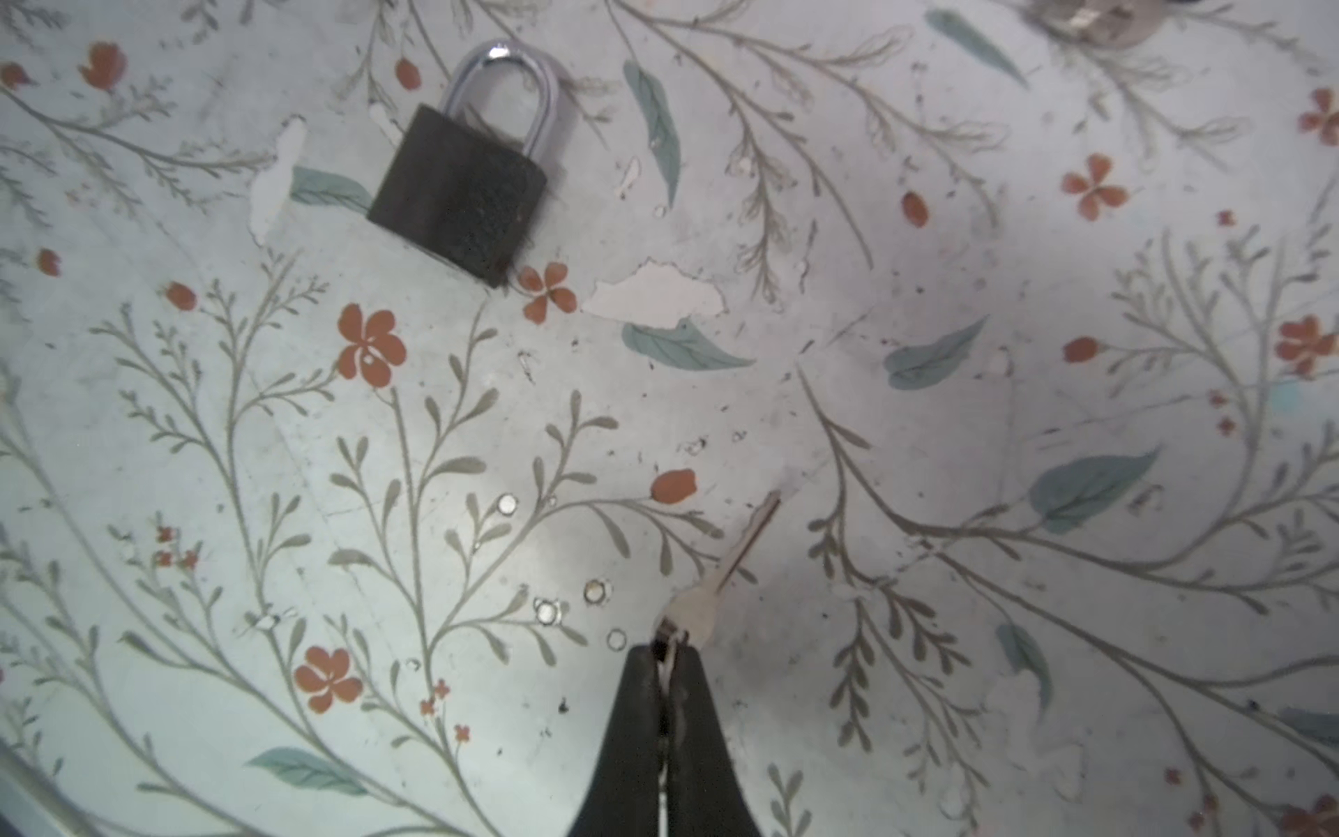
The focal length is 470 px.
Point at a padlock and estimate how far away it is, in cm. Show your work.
Pixel: (462, 187)
Edges: (432, 255), (529, 49)
Size in the image = sqrt((529 - 432)^2 + (255 - 49)^2) = 228 px
Real size ≈ 5.5 cm
Depth = focal length * real size / size in the image = 470 * 5.5 / 228 = 11.3 cm
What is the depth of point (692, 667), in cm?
8.6
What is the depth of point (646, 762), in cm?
6.5
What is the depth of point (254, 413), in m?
0.117
